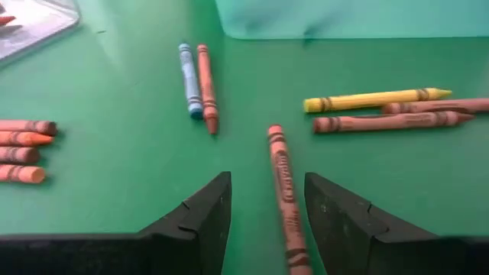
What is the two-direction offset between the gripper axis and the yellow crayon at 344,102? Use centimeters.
right by 4.8, then up by 2.6
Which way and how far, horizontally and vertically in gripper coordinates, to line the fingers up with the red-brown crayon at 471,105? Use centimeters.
right by 12.1, then up by 2.5
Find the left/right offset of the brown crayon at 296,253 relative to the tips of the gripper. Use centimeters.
right by 1.0
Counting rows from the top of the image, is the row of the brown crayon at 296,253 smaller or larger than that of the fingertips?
larger
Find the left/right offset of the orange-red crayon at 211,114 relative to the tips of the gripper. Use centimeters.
left by 3.1
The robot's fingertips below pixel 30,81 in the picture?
yes
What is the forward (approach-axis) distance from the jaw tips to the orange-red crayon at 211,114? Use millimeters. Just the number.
47
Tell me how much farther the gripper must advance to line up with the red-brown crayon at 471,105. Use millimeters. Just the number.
45
